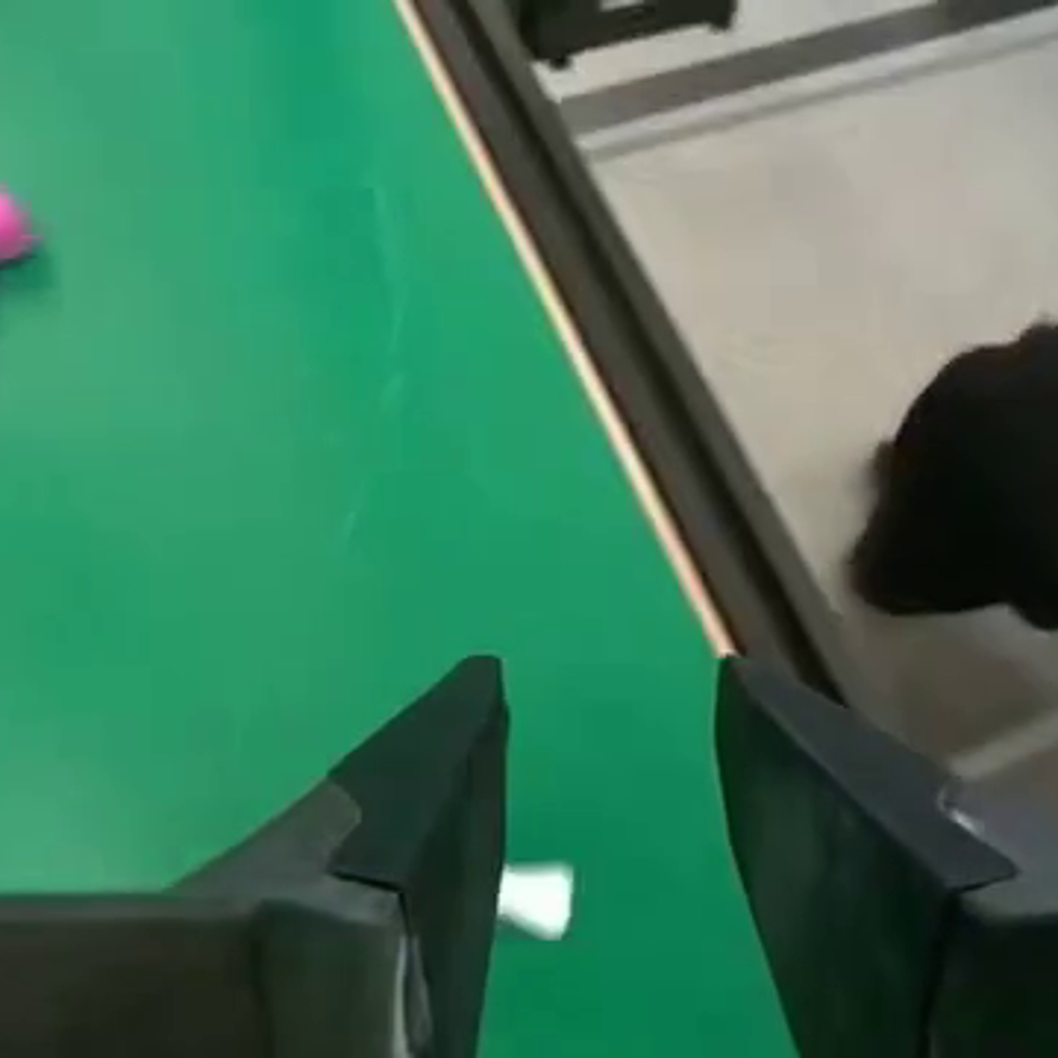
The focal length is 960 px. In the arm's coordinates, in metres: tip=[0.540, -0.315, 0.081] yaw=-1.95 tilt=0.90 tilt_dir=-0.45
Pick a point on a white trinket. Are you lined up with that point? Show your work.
White trinket: pixel (536, 894)
Spot straight below the gripper: (556, 833)
Error right in the picture ≈ -0.004 m
Error up in the picture ≈ -0.010 m
Picture right, in the arm's axes = (cos(yaw), sin(yaw)) = (cos(-1.95), sin(-1.95)) = (-0.370, -0.929)
Picture up, in the arm's axes = (-sin(yaw), cos(yaw)) = (0.929, -0.370)
Move = error right · picture right + error up · picture up = -0.004 · (-0.370, -0.929) + (-0.010) · (0.929, -0.370) = (-0.008, 0.007) m
Goal = tip + move = (0.540, -0.315) + (-0.008, 0.007) = (0.532, -0.308) m
Length of the move = √((-0.008)² + 0.007²) = 0.011 m
Lined up (within 0.02 m)? 0.011 < 0.02, so yes
